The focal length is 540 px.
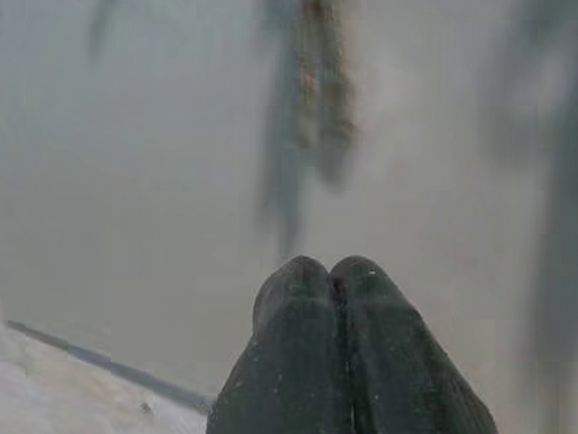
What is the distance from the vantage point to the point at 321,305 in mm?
76

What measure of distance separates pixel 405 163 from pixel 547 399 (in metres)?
0.06

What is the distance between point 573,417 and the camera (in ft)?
0.37

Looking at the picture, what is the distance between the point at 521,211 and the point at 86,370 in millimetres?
172

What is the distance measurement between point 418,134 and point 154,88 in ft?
0.25

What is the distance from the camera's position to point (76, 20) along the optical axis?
16.1cm

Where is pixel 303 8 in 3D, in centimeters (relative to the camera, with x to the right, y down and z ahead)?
(0.3, -4.6, 12.2)

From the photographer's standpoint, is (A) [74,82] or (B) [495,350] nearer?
(B) [495,350]

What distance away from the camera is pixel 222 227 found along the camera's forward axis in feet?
0.49

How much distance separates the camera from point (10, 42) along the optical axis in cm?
17.9

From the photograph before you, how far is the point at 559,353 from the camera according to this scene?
0.365 ft

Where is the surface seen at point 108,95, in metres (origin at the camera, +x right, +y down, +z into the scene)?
(-0.054, -0.036, 0.161)

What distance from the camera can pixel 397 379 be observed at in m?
0.06

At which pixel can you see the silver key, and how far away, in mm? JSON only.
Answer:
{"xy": [315, 63], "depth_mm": 123}

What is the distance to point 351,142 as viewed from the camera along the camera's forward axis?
0.406 feet

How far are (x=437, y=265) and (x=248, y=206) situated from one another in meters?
0.05

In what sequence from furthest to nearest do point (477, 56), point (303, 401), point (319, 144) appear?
point (319, 144) > point (477, 56) > point (303, 401)

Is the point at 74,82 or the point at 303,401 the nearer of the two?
the point at 303,401
